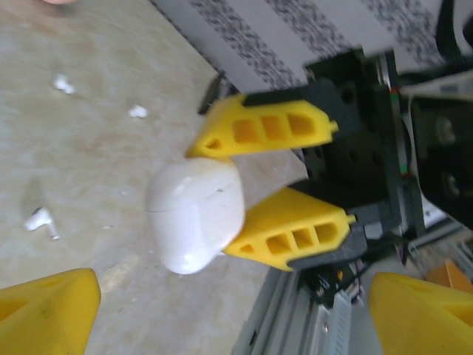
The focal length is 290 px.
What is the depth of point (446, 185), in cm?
10.5
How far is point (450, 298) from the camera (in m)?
0.07
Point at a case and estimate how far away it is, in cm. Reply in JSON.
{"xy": [195, 214], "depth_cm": 10.9}
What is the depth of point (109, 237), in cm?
30.5
